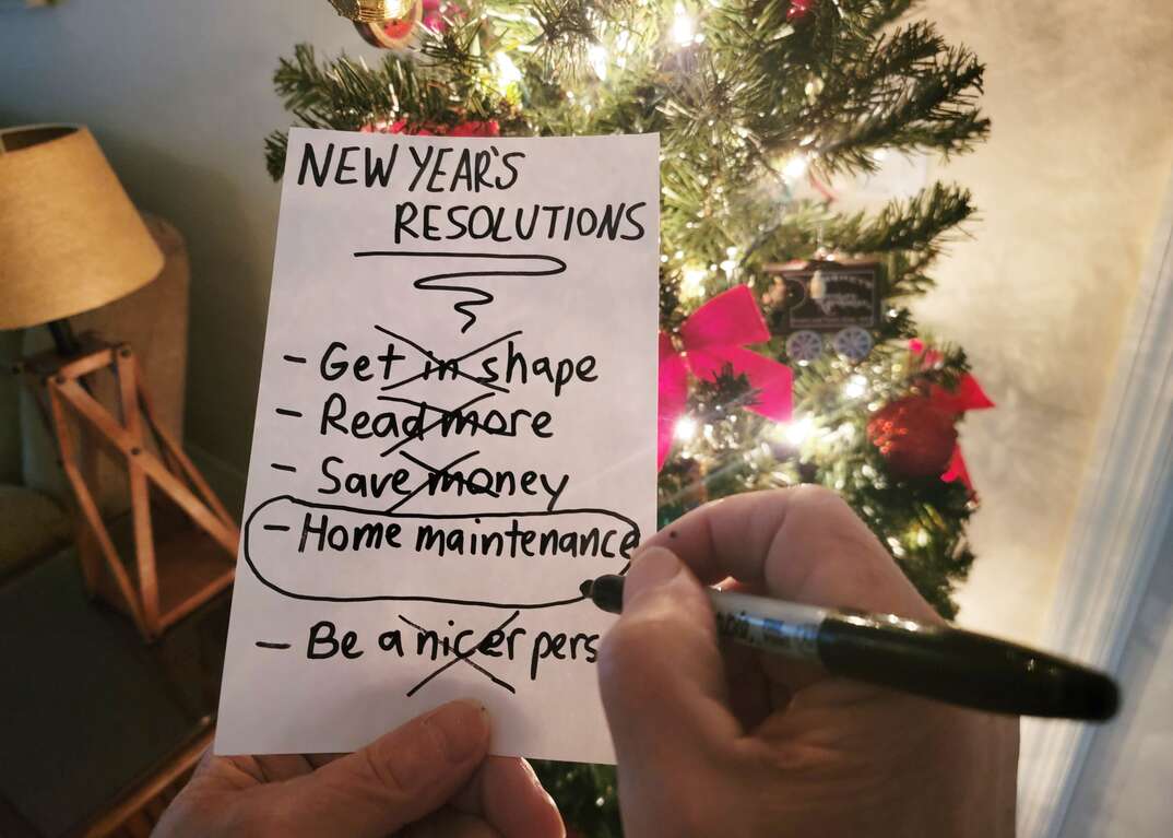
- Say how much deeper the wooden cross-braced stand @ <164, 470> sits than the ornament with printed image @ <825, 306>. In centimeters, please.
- 24.9 centimeters
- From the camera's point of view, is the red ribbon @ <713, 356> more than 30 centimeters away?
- Yes
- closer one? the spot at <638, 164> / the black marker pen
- The black marker pen
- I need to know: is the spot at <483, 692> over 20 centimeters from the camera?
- Yes
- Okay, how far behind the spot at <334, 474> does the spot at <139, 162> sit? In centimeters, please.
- 54.8 centimeters
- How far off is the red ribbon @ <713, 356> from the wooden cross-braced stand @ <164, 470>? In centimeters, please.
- 50.4 centimeters
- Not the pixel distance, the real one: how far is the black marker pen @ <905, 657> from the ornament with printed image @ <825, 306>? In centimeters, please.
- 24.8 centimeters
